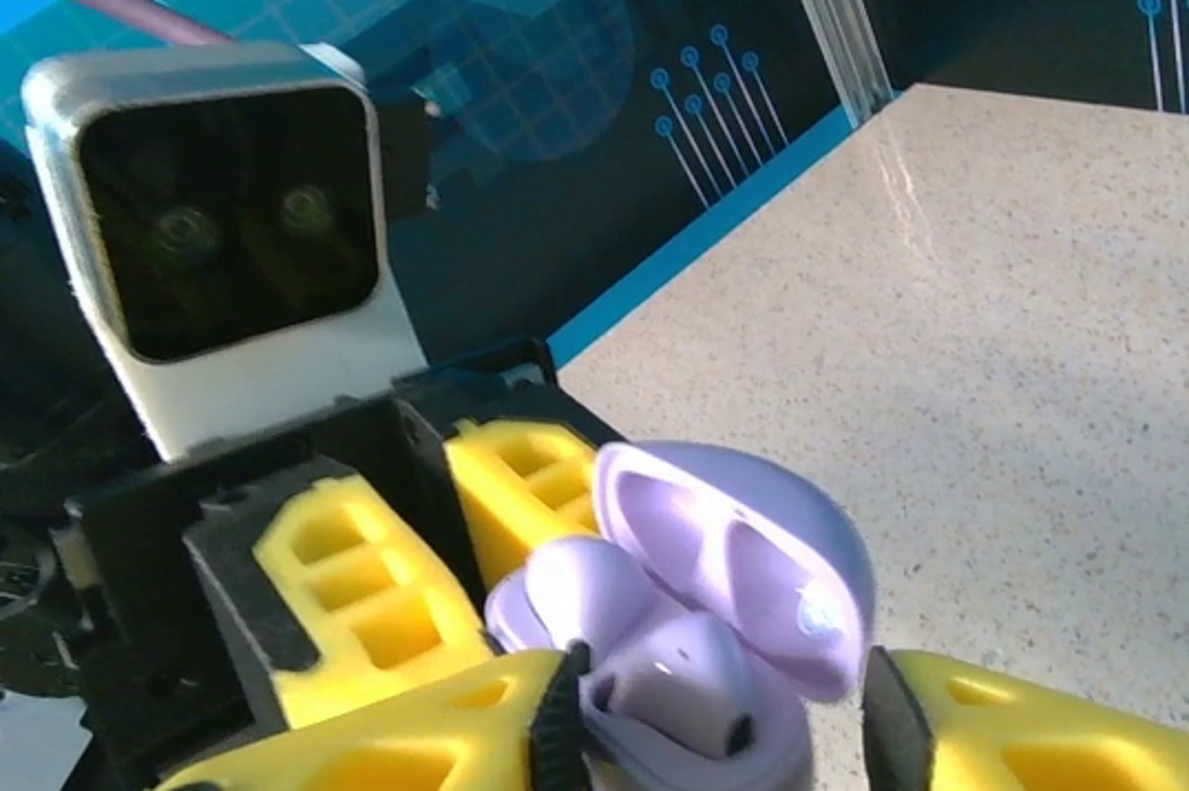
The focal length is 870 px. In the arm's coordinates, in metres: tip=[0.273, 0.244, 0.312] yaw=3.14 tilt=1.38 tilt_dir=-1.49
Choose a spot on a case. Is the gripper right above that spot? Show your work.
Case: at (708, 772)
Spot straight below the gripper: (723, 692)
Offset right in the image ≈ -0.003 m
Offset up in the image ≈ -0.008 m
Image right, in the arm's axes = (cos(yaw), sin(yaw)) = (cos(3.14), sin(3.14)) = (-1.000, 0.002)
Image up, in the arm's axes = (-sin(yaw), cos(yaw)) = (-0.002, -1.000)
Move = offset right × image right + offset up × image up = -0.003 × (-1.000, 0.002) + (-0.008) × (-0.002, -1.000) = (0.003, 0.008) m
Target = tip + move = (0.273, 0.244) + (0.003, 0.008) = (0.276, 0.252) m
Distance to move = √(0.003² + 0.008²) = 0.009 m
Lined up (within 0.02 m)? 0.009 < 0.02, so yes
